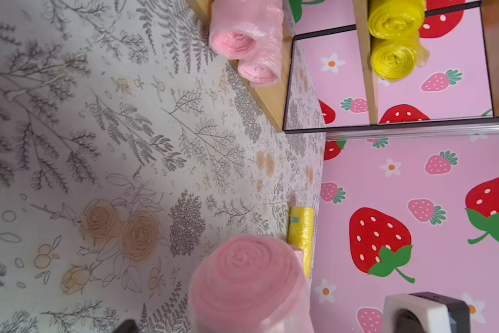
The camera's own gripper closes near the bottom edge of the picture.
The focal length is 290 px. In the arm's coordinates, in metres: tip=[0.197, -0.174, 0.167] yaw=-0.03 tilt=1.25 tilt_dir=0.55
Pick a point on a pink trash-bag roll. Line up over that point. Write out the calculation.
Pink trash-bag roll: at (247, 11)
Going straight down, the gripper lands at: (2, 279)
Offset right in the picture: about 0.164 m
Offset up in the picture: about 0.220 m
Picture right, in the arm's axes = (cos(yaw), sin(yaw)) = (cos(-0.03), sin(-0.03)) = (1.000, -0.030)
Picture up, in the arm's axes = (-sin(yaw), cos(yaw)) = (0.030, 1.000)
Move = offset right * picture right + offset up * picture up = 0.164 * (1.000, -0.030) + 0.220 * (0.030, 1.000) = (0.171, 0.215) m
New position = tip + move = (0.197, -0.174) + (0.171, 0.215) = (0.368, 0.041) m
Distance to move = sqrt(0.171^2 + 0.215^2) = 0.275 m
Already lined up (within 0.02 m)? 0.275 >= 0.02, so no
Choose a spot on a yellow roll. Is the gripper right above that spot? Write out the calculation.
Yellow roll: at (395, 14)
Going straight down, the gripper lands at: (2, 279)
Offset right in the picture: about 0.200 m
Offset up in the picture: about 0.204 m
Picture right, in the arm's axes = (cos(yaw), sin(yaw)) = (cos(-0.03), sin(-0.03)) = (1.000, -0.030)
Picture up, in the arm's axes = (-sin(yaw), cos(yaw)) = (0.030, 1.000)
Move = offset right * picture right + offset up * picture up = 0.200 * (1.000, -0.030) + 0.204 * (0.030, 1.000) = (0.206, 0.198) m
New position = tip + move = (0.197, -0.174) + (0.206, 0.198) = (0.403, 0.024) m
Distance to move = sqrt(0.206^2 + 0.198^2) = 0.286 m
Lined up (within 0.02 m)? 0.286 >= 0.02, so no
